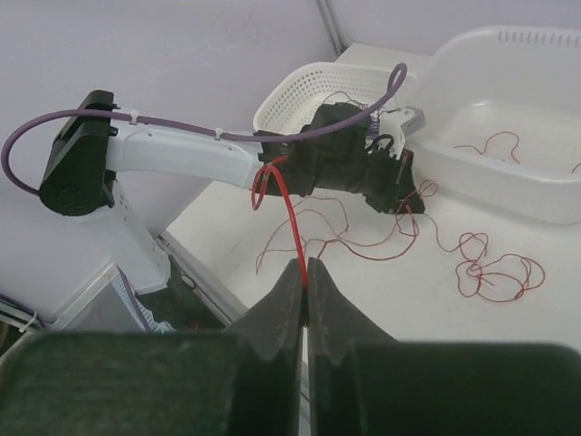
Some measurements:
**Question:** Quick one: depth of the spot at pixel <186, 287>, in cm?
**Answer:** 73.0

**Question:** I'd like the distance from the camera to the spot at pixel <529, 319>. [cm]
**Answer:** 54.0

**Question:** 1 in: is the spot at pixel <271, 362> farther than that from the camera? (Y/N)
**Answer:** Y.

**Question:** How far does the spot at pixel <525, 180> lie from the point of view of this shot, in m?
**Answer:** 0.511

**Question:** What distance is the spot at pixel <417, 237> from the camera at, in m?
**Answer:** 0.681

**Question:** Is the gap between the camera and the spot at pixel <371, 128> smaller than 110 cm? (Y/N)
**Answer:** Y.

